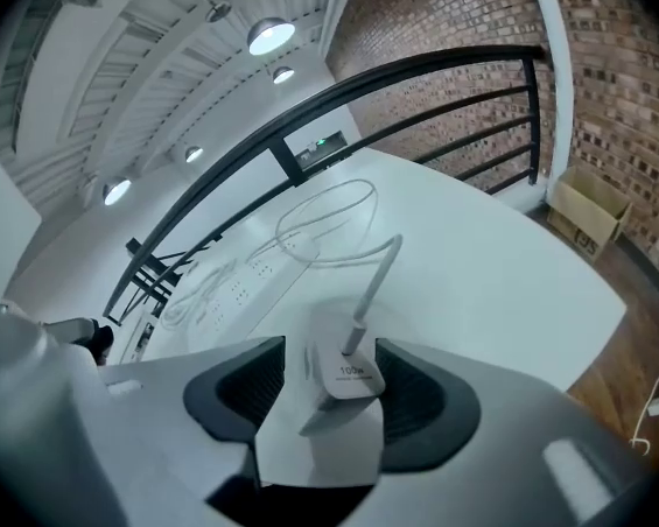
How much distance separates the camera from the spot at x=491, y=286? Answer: 3.9 in
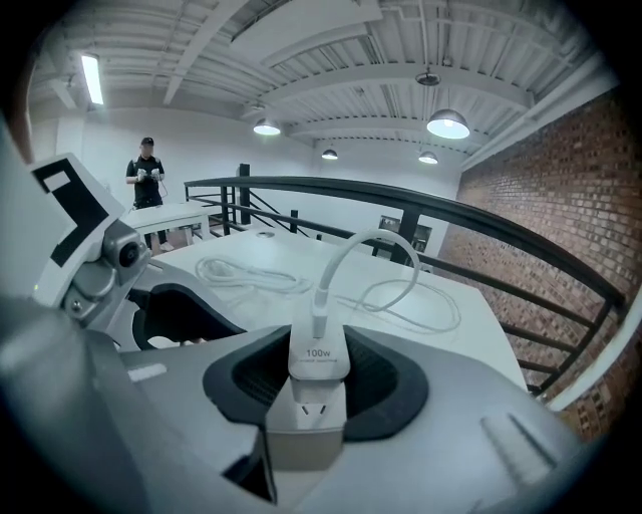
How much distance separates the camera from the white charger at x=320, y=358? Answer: 2.9 in
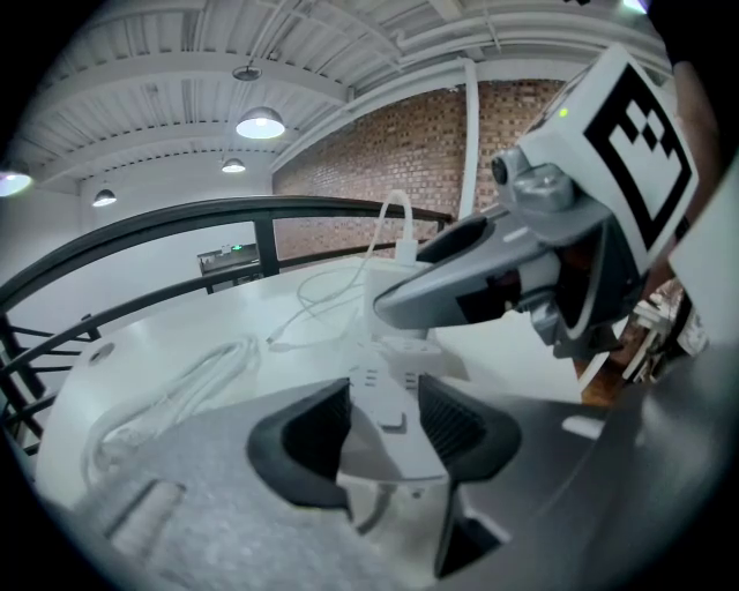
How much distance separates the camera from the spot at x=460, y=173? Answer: 51.3 in
